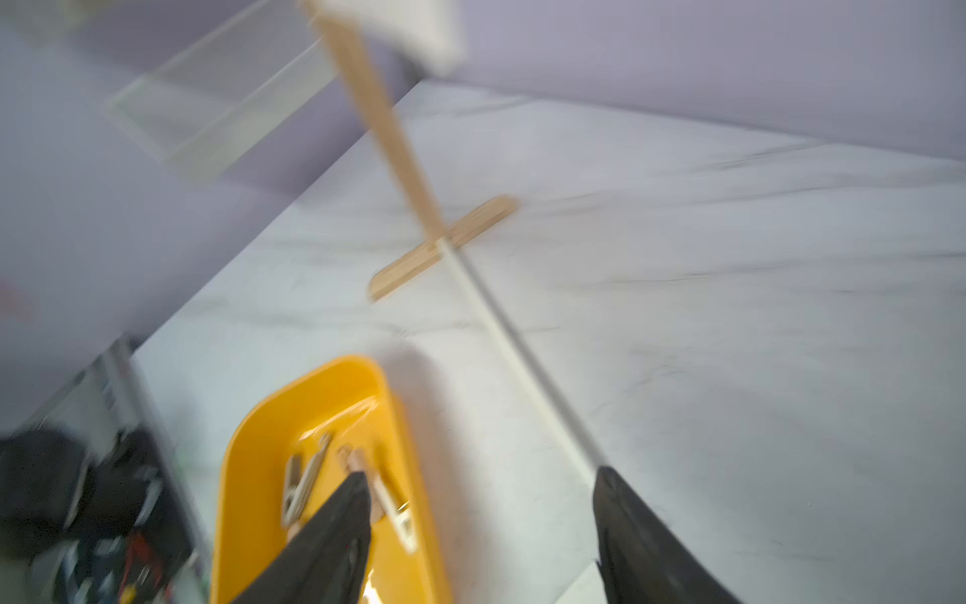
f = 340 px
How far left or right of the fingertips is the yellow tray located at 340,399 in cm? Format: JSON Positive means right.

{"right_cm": -15}

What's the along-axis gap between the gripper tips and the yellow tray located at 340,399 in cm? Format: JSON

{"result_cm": 21}

